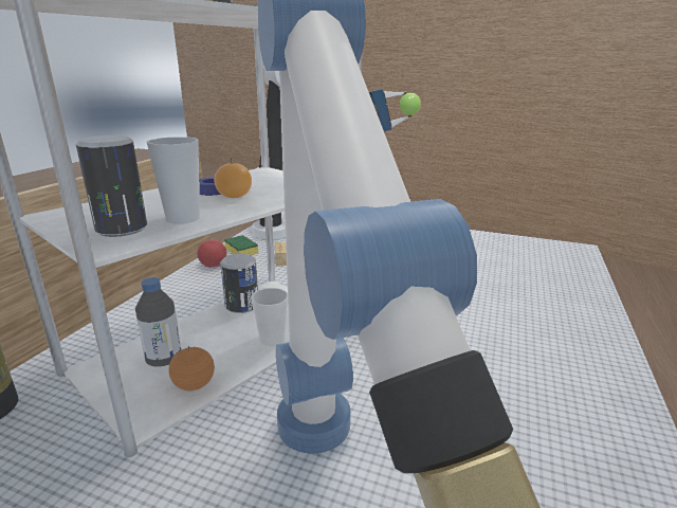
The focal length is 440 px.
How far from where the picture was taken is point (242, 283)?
3.014 feet

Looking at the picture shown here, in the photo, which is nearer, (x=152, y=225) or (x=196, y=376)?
(x=152, y=225)

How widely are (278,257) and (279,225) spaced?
0.221m

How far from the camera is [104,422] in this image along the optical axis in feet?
2.187

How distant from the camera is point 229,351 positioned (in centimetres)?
82.3

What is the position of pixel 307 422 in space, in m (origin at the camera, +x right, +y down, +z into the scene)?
(-0.044, 0.236, 0.622)

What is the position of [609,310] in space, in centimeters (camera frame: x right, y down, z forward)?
(60.1, 12.5, 98.5)

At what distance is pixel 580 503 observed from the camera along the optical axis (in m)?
0.551

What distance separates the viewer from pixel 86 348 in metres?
0.838

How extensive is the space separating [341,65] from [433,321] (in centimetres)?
23.0

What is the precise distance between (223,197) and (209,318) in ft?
0.969

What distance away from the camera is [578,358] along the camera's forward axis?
0.824 metres

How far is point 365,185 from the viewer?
0.295m

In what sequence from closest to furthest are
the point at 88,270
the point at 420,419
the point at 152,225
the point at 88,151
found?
the point at 420,419, the point at 88,270, the point at 88,151, the point at 152,225

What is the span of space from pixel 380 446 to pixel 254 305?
0.329 metres

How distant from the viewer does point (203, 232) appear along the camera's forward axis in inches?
23.97

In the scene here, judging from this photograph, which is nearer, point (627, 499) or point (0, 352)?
point (627, 499)

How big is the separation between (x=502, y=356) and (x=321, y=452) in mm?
402

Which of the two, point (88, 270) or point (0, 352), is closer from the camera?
point (88, 270)

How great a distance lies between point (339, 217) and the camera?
0.265 m

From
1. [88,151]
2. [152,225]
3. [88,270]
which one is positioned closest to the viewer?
[88,270]

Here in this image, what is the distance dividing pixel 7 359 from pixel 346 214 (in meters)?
1.248

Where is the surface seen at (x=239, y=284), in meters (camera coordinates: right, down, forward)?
(-0.204, 0.062, 0.918)
